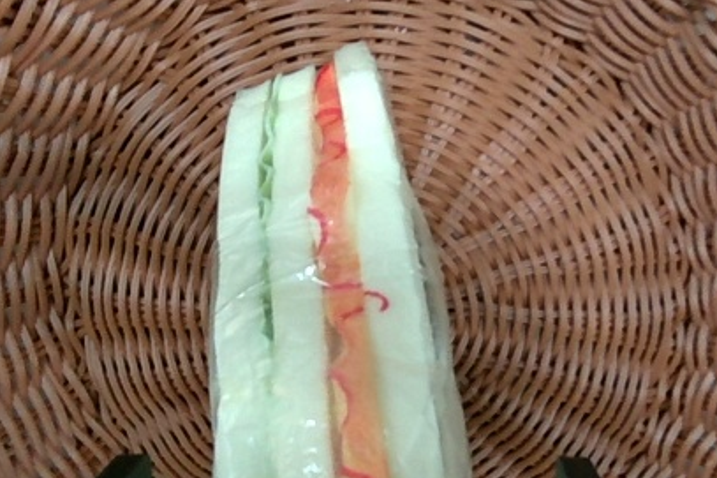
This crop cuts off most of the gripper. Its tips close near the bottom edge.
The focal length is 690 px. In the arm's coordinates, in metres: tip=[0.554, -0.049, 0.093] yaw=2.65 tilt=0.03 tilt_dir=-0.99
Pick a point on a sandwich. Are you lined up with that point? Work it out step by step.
Sandwich: pixel (335, 346)
Spot straight below the gripper: (359, 468)
Offset right in the picture: about -0.003 m
Offset up in the picture: about 0.033 m
Picture right, in the arm's axes = (cos(yaw), sin(yaw)) = (cos(2.65), sin(2.65)) = (-0.882, 0.472)
Picture up, in the arm's axes = (-sin(yaw), cos(yaw)) = (-0.472, -0.882)
Move = offset right * picture right + offset up * picture up = -0.003 * (-0.882, 0.472) + 0.033 * (-0.472, -0.882) = (-0.013, -0.031) m
New position = tip + move = (0.554, -0.049) + (-0.013, -0.031) = (0.541, -0.080) m
Distance to move = sqrt((-0.013)^2 + (-0.031)^2) = 0.034 m
Lined up (within 0.02 m)? 0.034 >= 0.02, so no
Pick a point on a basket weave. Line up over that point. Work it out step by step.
Basket weave: pixel (670, 223)
Spot straight below the gripper: (359, 468)
Offset right in the picture: about 0.100 m
Offset up in the picture: about 0.049 m
Picture right, in the arm's axes = (cos(yaw), sin(yaw)) = (cos(2.65), sin(2.65)) = (-0.882, 0.472)
Picture up, in the arm's axes = (-sin(yaw), cos(yaw)) = (-0.472, -0.882)
Move = offset right * picture right + offset up * picture up = 0.100 * (-0.882, 0.472) + 0.049 * (-0.472, -0.882) = (-0.111, 0.004) m
New position = tip + move = (0.554, -0.049) + (-0.111, 0.004) = (0.443, -0.045) m
Distance to move = sqrt((-0.111)^2 + 0.004^2) = 0.111 m
Lined up already (within 0.02 m)? 0.111 >= 0.02, so no
